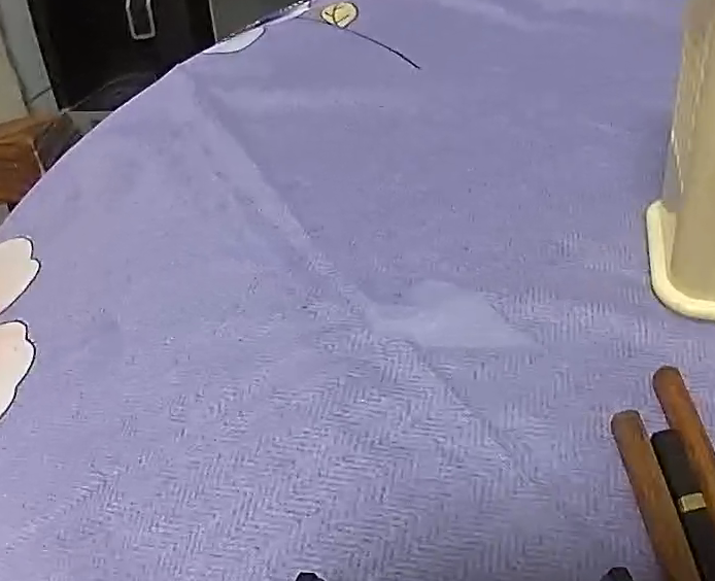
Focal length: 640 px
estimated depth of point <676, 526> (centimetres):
11.9
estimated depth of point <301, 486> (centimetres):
14.8
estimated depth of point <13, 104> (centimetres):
81.8
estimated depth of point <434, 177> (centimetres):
24.4
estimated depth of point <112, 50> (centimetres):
78.8
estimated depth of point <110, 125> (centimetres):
34.1
